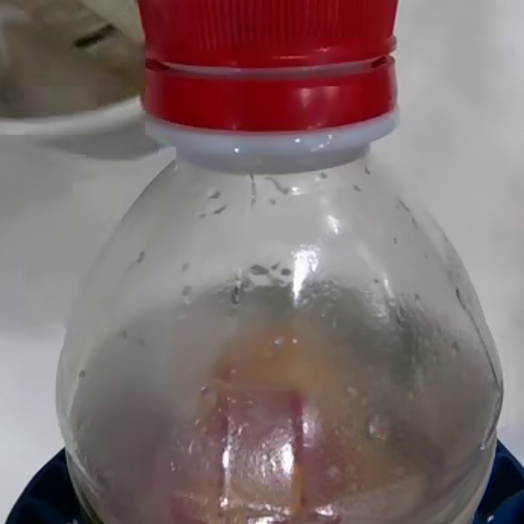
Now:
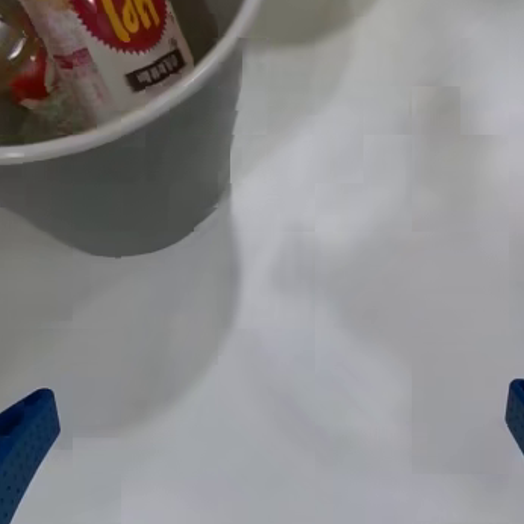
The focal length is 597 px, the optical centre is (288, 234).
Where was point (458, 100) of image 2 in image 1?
[481, 64]
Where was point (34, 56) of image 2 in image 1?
out of view
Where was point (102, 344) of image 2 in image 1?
[56, 247]
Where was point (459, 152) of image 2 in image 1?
[466, 122]
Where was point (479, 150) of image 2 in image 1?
[486, 125]
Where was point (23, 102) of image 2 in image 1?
out of view
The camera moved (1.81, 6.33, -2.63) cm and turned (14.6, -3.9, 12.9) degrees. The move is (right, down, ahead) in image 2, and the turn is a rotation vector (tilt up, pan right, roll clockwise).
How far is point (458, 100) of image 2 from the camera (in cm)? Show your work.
Same point in image 1: (481, 64)
Lens distortion: small
Corrected for the turn = (481, 64) rotated by (-14.6, 3.9, -12.9) degrees = (491, 176)
Shift in y = 176 − 100 = 76 px
Pixels from centre = 176 − 234 = -58 px
Depth = (focal length × move down − pixels from centre × move ahead) ÷ shift = (597 × 6.33 − (-58) × (-2.63)) ÷ 76 = (3779.01 − 152.54) ÷ 76 = 3626.47 ÷ 76 = 47.7 cm
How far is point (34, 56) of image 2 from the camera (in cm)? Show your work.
Same point in image 1: out of view, so can't triangulate
Depth by eye ≈ 31.5 cm
